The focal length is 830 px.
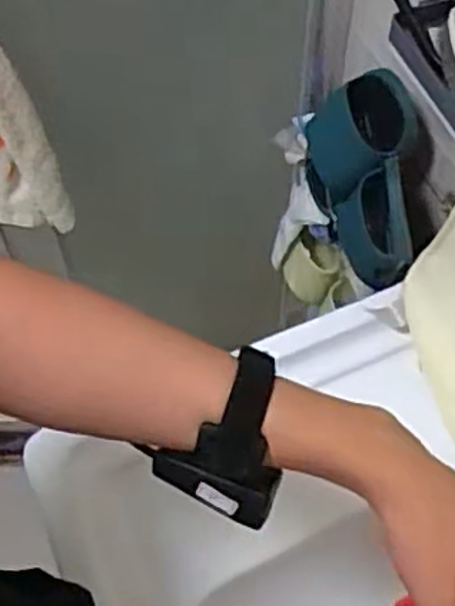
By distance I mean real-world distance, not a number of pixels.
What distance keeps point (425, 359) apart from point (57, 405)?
437mm

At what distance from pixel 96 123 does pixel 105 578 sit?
2.025 feet

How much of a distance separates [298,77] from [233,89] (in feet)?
0.30

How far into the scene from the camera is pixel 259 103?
98.8 centimetres

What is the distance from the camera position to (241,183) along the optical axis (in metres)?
1.09

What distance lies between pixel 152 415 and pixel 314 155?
575mm

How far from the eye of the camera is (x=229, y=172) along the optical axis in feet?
3.54

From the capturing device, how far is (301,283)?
110.8cm

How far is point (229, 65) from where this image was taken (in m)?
0.96

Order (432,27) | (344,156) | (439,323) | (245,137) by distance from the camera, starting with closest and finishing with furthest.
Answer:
(432,27) < (439,323) < (344,156) < (245,137)

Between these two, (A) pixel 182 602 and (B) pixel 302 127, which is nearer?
(A) pixel 182 602

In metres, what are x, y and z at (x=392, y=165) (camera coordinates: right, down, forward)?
(0.159, -0.133, 0.785)

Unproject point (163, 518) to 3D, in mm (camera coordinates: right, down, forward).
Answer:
(-51, 175, 694)

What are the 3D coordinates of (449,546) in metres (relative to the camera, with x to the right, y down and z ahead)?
(0.112, 0.122, 0.419)

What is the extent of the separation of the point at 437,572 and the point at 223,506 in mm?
120

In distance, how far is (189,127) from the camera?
3.466ft

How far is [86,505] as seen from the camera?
694mm

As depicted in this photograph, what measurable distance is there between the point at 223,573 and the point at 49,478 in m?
0.16

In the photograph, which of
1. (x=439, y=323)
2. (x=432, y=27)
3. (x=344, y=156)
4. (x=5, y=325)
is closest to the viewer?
(x=5, y=325)

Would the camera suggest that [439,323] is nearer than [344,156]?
Yes

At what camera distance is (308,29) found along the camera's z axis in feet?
2.86

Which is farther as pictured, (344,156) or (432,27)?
(344,156)

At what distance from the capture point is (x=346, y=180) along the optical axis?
0.90 m
